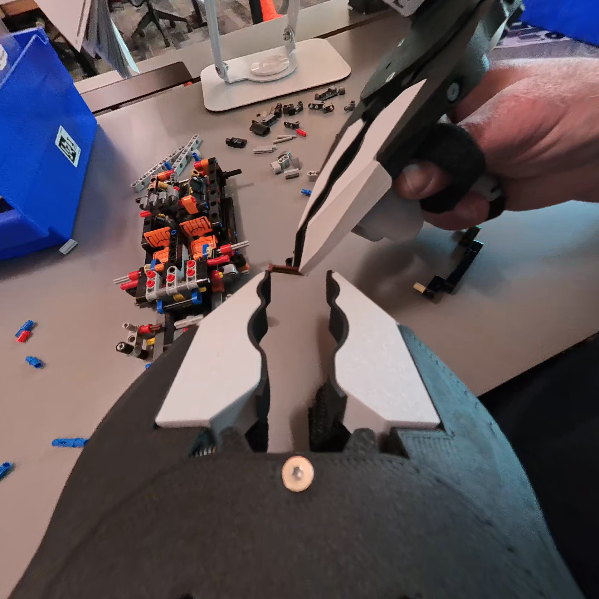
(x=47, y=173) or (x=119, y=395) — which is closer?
(x=119, y=395)

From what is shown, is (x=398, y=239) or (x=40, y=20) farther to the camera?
(x=40, y=20)

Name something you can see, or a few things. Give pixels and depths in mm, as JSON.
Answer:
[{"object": "blue bin", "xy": [32, 162], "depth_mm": 243}, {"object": "black sub-assembly", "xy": [454, 269], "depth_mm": 202}, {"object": "grey table", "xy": [81, 308], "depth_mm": 227}, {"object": "part-built lego car", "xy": [188, 246], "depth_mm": 225}, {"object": "axle", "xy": [285, 269], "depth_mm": 140}]

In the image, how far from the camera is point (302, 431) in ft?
0.525

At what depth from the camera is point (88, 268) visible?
25.0 cm

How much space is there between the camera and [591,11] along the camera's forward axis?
1.048ft

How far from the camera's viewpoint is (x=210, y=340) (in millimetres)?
86

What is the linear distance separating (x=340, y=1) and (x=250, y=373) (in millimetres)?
800

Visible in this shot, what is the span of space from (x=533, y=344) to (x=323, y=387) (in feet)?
0.472

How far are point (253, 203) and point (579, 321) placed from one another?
0.284 meters

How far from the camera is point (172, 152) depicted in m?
0.331

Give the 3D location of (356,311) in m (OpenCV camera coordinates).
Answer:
(0.023, 0.005, 0.101)

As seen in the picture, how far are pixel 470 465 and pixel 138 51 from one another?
4.247 m

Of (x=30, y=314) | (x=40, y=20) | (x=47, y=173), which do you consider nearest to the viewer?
(x=30, y=314)

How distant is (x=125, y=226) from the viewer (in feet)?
0.895

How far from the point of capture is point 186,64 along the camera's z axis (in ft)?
1.537

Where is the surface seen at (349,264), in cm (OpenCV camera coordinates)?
(4.3, -3.0, 21.6)

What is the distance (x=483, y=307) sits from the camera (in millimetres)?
185
